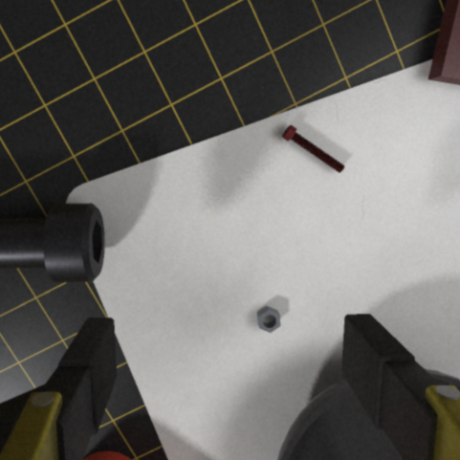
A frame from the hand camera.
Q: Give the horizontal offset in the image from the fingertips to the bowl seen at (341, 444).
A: right 2.3 inches
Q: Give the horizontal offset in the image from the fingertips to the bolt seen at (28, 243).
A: left 2.9 inches
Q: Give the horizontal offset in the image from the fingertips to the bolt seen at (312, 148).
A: right 1.5 inches
